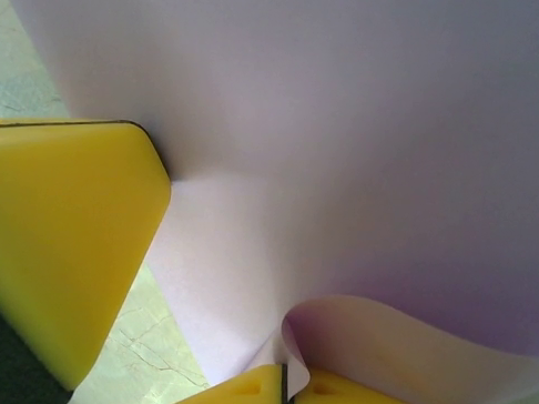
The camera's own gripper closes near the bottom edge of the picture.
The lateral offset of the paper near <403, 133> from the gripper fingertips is 0.5 in right.
